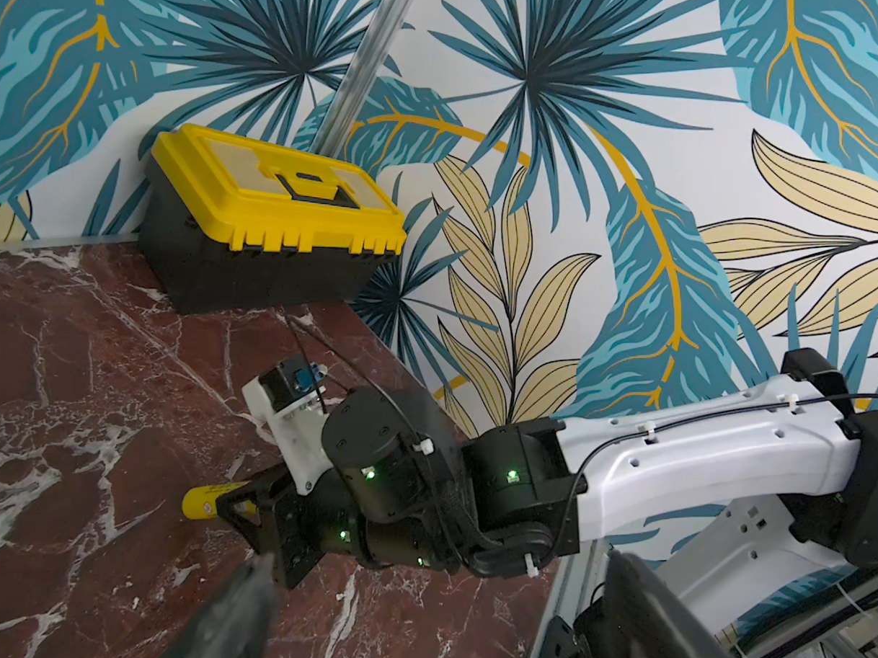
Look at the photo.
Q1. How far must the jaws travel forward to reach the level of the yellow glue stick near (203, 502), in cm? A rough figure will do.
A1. ~24 cm

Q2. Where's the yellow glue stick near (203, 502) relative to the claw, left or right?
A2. left

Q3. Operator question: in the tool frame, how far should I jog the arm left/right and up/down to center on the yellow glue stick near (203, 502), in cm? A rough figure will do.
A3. left: 21 cm and down: 25 cm

